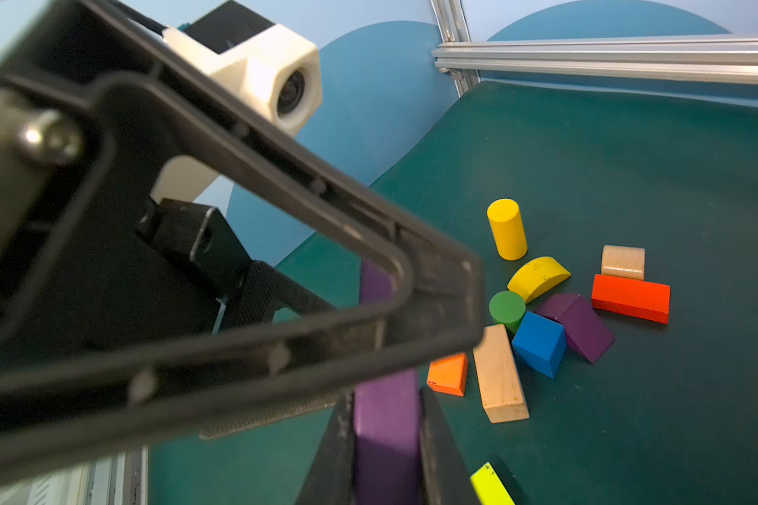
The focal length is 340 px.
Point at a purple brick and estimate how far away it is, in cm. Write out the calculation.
Location: (567, 309)
Edge pixels: (565, 335), (593, 309)
Span in pixels = sqrt((593 - 565)^2 + (335 - 309)^2) = 38 px
True span ≈ 3.0 cm
Distance = focal length * true span / span in pixels = 340 * 3.0 / 38 = 26.8 cm
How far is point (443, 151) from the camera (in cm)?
57.1
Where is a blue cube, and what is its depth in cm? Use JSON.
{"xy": [541, 338], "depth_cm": 26.6}
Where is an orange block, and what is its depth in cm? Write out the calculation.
Location: (625, 296)
Edge pixels: (628, 315), (635, 279)
Span in pixels = sqrt((635 - 628)^2 + (315 - 279)^2) = 37 px
True span ≈ 2.9 cm
Distance = focal length * true span / span in pixels = 340 * 2.9 / 37 = 26.6 cm
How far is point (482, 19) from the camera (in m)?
0.59
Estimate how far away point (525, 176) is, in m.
0.44
